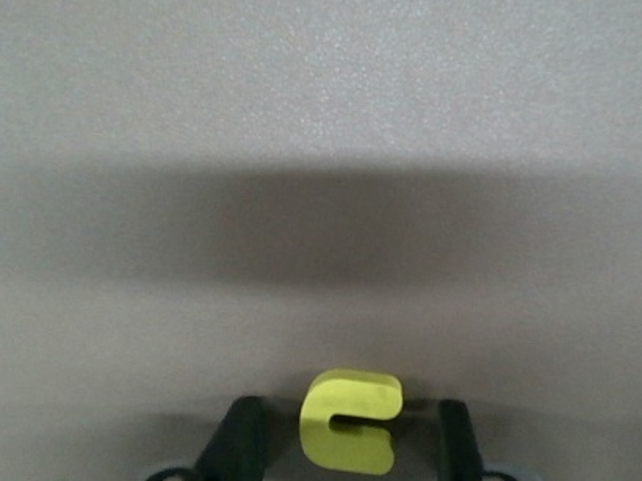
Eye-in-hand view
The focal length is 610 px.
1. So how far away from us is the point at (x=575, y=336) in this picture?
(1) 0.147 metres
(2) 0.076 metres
(1)
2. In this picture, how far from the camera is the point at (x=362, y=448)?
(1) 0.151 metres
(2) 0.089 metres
(1)
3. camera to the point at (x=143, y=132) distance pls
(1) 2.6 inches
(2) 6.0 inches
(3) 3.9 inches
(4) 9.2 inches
(2)
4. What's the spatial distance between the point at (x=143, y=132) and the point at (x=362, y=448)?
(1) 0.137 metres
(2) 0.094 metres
(2)
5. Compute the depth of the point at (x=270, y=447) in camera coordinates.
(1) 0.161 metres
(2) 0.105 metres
(1)
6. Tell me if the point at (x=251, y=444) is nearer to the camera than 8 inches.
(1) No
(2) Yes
(2)
